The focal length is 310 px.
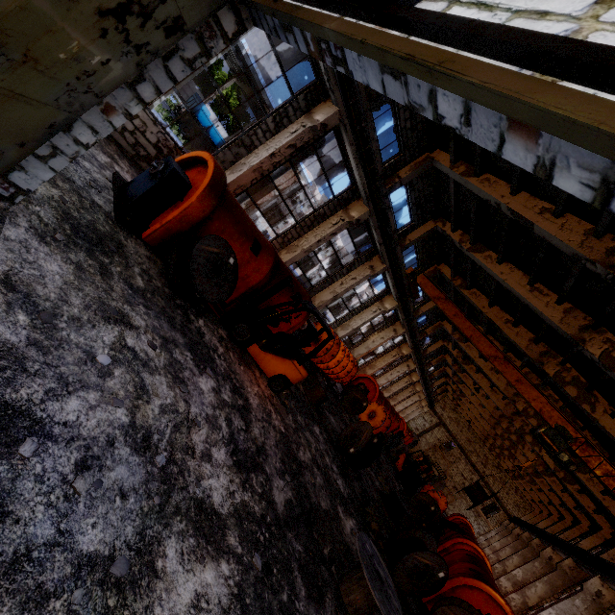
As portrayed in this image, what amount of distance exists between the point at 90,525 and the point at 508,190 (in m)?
14.4

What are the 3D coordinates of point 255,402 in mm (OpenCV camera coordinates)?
(-1251, 2260, 7344)

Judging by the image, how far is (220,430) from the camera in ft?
17.6

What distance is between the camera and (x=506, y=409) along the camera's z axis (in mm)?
27047

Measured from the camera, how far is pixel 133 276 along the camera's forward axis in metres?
5.88

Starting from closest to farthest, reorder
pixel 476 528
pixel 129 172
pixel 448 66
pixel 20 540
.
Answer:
1. pixel 448 66
2. pixel 20 540
3. pixel 129 172
4. pixel 476 528

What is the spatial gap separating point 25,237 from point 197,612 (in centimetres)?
487

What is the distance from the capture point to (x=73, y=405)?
322 centimetres

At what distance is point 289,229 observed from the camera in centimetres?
1409

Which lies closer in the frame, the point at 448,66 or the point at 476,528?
the point at 448,66

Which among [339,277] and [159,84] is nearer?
[159,84]

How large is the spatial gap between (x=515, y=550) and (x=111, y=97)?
42.3 m

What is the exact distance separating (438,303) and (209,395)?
16.4m

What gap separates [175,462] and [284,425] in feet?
14.0

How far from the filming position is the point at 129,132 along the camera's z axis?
30.0ft

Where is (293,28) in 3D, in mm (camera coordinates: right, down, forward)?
(-123, -2457, 2707)

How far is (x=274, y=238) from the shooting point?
1415cm

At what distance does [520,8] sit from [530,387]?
57.8 ft

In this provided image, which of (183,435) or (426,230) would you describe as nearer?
(183,435)

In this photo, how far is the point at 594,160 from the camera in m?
1.06

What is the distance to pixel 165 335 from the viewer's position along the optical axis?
5562mm

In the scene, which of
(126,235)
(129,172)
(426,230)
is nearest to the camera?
(126,235)

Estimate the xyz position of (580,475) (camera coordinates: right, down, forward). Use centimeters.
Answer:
(1788, 1097, 2011)
